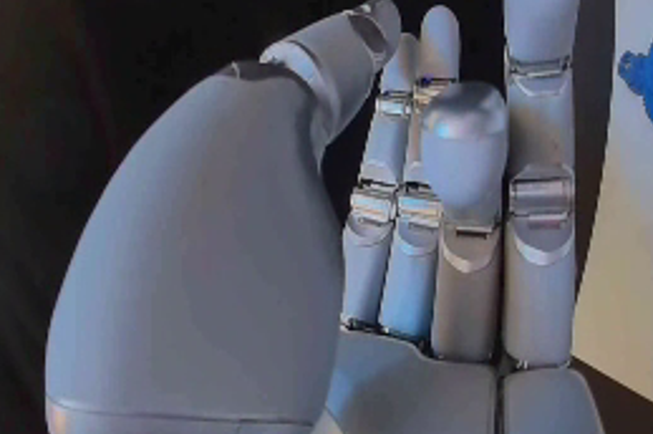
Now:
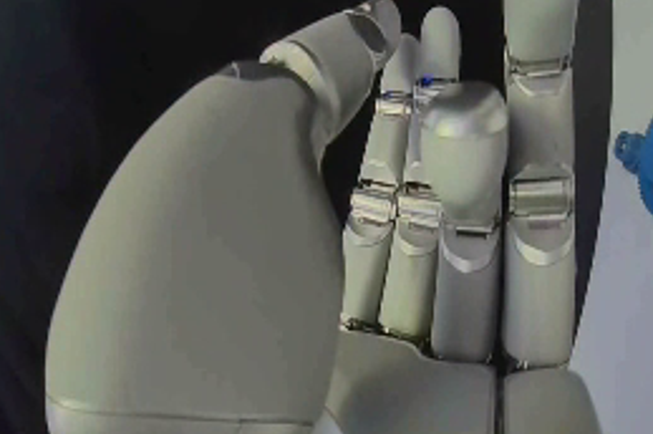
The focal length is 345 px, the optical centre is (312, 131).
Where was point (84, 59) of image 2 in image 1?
[92, 29]
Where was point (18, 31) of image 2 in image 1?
[25, 9]
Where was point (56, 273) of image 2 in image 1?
[72, 242]
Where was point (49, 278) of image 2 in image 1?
[64, 248]
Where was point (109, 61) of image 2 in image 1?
[118, 29]
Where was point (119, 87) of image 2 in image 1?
[129, 52]
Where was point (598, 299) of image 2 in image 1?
[610, 215]
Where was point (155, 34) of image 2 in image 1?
out of view
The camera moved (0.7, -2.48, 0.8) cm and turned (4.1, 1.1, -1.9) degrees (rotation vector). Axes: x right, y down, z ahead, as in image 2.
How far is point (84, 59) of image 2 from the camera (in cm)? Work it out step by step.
Match in image 1: (92, 29)
Lens distortion: too large to triangulate
Depth ≈ 70.2 cm
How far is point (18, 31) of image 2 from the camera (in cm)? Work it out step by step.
Match in image 1: (25, 9)
Lens distortion: too large to triangulate
Depth ≈ 76.1 cm
